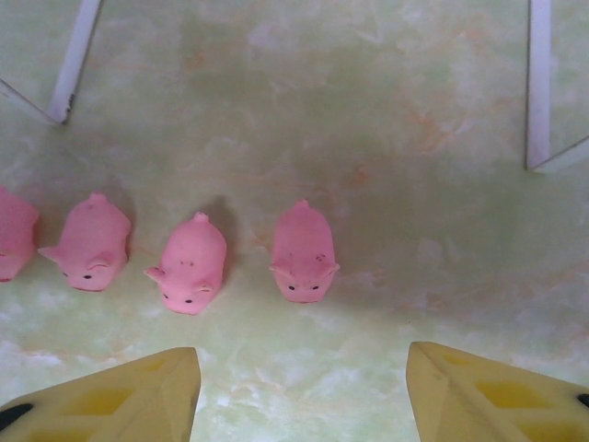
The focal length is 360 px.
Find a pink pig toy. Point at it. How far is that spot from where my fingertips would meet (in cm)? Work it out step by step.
Where the fingertips would meet: at (303, 362), depth ≈ 9.3 cm
Pink pig toy: at (88, 253), depth ≈ 17.1 cm
Ahead = object depth - fingertip depth = 17.1 - 9.3 = 7.8 cm
Right of the fingertips ≈ -10.2 cm
Down from the fingertips ≈ -2.1 cm
Total distance = √(ahead² + right² + down²) = √(7.8² + (-10.2)² + (-2.1)²) = 13.0 cm
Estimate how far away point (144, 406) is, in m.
0.063
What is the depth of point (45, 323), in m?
0.189
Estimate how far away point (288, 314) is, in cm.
18.8
